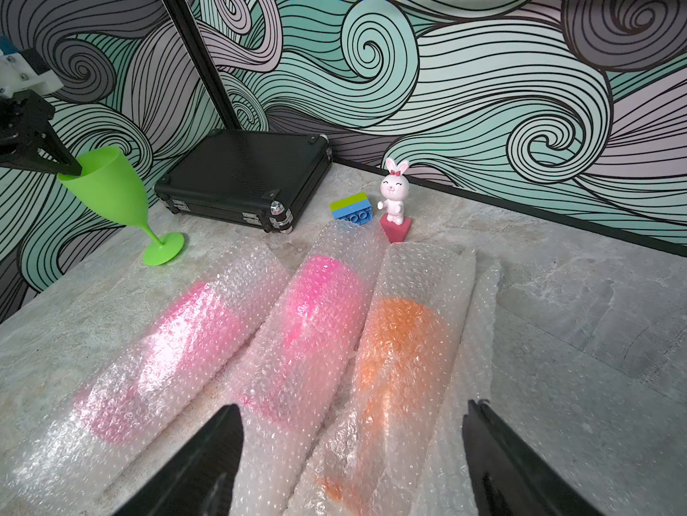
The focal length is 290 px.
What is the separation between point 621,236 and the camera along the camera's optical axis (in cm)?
41.0

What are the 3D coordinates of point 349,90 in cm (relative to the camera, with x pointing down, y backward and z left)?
(-28.5, -52.8, -1.1)

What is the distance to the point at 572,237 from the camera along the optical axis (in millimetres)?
417

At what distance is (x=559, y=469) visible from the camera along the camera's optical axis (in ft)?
0.860

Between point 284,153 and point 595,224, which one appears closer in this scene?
point 595,224

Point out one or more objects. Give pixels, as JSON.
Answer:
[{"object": "flattened sheet", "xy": [481, 290]}]

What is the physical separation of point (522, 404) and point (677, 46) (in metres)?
0.377

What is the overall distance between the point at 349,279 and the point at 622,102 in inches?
14.95

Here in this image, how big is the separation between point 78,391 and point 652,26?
690mm

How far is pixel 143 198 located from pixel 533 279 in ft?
1.934

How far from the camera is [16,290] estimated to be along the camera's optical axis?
55.5 cm

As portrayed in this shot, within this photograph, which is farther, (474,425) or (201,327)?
(201,327)

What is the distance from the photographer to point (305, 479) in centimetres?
23.5

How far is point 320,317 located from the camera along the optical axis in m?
0.325

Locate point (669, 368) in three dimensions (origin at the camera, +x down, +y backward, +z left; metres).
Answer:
(0.107, -0.300, -0.340)

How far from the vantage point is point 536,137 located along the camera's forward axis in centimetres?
41.4

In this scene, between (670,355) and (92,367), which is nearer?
(670,355)

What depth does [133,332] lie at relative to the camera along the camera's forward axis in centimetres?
43.5
